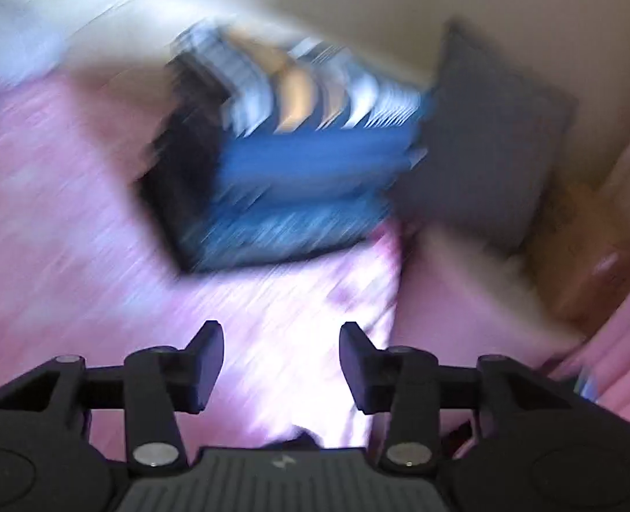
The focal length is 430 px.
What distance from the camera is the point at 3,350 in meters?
0.36

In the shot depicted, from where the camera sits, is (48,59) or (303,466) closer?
(303,466)

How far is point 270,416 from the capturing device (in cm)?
40.8

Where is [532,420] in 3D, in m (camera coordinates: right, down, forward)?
(0.040, 0.030, 0.067)

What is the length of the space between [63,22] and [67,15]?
0.02 metres

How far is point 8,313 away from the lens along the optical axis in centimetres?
39.2

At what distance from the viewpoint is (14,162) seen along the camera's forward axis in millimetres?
552

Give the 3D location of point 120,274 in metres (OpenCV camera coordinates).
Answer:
(-0.243, 0.026, 0.498)

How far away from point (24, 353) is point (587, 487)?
481 mm

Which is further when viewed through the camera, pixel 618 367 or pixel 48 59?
pixel 48 59

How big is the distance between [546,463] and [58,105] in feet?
2.99

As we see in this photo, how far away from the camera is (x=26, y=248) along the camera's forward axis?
461 millimetres

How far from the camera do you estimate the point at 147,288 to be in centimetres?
49.9

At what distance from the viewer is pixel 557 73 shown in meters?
0.69

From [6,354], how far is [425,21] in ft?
2.72

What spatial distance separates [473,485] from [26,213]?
62.2 cm

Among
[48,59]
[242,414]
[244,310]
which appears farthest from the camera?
[48,59]

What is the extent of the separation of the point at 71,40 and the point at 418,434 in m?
1.02

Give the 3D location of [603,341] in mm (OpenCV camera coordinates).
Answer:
(494, 153, 600)

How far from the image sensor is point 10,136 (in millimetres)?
591

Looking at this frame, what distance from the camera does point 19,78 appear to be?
65.1 cm

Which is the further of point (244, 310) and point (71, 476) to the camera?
point (244, 310)

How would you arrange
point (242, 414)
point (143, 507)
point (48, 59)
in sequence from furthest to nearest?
point (48, 59)
point (242, 414)
point (143, 507)
